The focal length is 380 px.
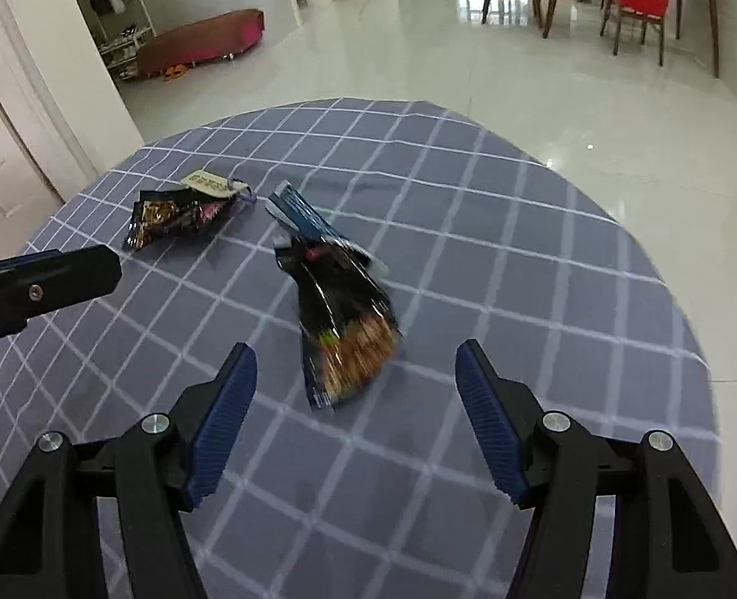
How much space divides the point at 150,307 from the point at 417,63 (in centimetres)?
212.8

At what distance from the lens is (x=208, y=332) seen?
7.49 inches

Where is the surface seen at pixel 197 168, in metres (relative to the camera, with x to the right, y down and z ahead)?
(-0.141, -0.105, 0.279)

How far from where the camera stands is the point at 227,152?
0.282 meters

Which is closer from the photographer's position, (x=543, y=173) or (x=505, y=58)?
(x=543, y=173)

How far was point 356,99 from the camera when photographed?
296 mm

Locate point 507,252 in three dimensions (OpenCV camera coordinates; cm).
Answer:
(7.1, -2.3, 18.7)

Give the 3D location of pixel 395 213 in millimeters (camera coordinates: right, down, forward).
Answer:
(16, -48, 213)

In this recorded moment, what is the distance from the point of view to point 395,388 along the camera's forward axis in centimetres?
15.8

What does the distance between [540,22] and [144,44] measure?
323.2cm

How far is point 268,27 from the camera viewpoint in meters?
2.381

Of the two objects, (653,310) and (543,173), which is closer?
(653,310)

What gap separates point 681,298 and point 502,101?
1.166 m

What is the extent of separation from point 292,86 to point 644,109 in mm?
1916

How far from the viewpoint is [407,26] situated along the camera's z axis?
7.360ft

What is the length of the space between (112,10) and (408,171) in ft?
12.327

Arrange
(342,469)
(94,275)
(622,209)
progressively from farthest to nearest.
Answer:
(622,209) → (342,469) → (94,275)

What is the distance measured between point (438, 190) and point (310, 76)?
2.112 m

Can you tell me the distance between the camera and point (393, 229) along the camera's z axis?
8.12 inches

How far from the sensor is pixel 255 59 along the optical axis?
2.285 m

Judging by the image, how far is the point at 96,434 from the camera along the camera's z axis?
16.0cm

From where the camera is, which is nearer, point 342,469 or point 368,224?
point 342,469

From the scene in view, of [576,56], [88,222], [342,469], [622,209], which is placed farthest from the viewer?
[576,56]
